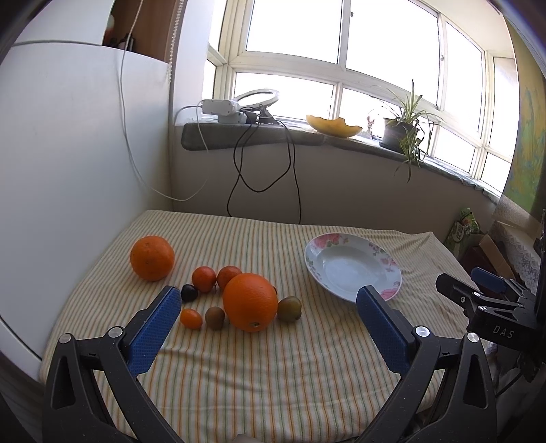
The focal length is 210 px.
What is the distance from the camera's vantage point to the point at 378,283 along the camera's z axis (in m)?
0.309

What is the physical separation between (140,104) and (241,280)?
17.44 inches

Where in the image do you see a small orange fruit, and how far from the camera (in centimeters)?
(191,318), 22.0 centimeters

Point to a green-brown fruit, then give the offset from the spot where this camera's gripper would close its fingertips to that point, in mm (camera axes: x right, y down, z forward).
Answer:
(289, 308), offset (25, 65, 111)

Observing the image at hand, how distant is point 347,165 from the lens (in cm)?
58.1

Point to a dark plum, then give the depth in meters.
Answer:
[188, 292], 0.258 meters

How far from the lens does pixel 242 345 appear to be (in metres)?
0.214

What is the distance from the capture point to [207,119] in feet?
1.925

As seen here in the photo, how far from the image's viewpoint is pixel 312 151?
561 mm

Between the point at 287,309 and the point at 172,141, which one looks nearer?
the point at 287,309

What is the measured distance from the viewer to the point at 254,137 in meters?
0.539

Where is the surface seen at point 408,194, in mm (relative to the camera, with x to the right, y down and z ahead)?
(496, -115, 623)

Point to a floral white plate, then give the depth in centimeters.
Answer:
[353, 266], 35.0 centimeters

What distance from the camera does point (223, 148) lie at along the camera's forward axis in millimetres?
551

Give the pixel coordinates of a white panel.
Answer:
[68,170]

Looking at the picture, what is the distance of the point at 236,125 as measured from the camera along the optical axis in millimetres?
530

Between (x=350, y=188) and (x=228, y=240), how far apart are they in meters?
0.431

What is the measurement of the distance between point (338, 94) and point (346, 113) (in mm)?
143

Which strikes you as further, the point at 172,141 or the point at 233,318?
the point at 172,141

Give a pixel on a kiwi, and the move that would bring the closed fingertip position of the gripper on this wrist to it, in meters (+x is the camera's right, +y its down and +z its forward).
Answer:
(215, 318), offset (-0.063, 0.073, 0.095)

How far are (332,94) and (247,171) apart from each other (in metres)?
0.979

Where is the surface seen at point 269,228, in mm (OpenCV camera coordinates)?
(1, 3, 441)

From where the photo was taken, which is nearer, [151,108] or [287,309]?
[287,309]
